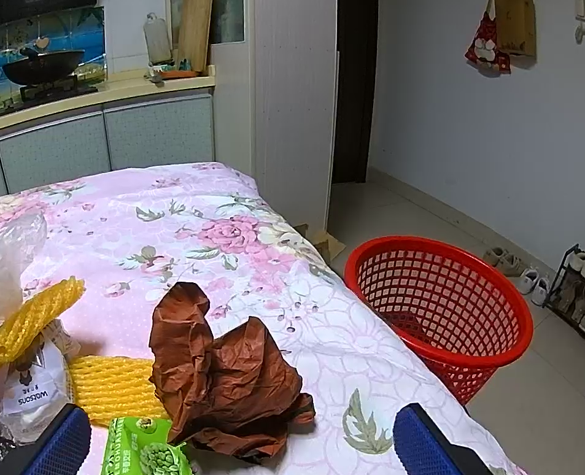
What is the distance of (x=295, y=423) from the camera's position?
18.3 centimetres

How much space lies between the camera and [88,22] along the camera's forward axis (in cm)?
130.3

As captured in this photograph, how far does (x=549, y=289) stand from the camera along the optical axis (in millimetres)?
1493

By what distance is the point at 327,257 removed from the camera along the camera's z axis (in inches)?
49.97

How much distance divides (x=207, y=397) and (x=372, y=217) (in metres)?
2.04

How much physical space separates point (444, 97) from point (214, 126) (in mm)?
1425

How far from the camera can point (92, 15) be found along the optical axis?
51.03 inches

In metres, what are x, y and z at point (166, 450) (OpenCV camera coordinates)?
(-0.059, 0.102, 0.154)

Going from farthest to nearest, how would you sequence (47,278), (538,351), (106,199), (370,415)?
(538,351) → (106,199) → (47,278) → (370,415)

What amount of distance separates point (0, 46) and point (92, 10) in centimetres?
43.2

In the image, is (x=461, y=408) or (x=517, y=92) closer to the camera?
(x=461, y=408)

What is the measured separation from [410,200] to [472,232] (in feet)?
1.62

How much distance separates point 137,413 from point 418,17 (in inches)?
95.37

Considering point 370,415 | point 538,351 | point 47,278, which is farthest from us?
point 538,351

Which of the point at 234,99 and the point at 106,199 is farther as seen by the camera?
the point at 234,99

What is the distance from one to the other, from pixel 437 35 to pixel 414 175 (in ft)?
3.03

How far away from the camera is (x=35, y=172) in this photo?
1.00 metres

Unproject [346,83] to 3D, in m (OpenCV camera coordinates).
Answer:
(0.362, -0.984, 2.264)

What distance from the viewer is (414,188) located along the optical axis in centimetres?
238.1

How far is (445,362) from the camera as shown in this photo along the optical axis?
0.27 metres

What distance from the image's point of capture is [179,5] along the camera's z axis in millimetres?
1364

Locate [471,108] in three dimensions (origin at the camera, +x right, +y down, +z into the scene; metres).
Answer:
(1.006, -0.752, 1.874)

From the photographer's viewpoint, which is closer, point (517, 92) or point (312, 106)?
point (312, 106)
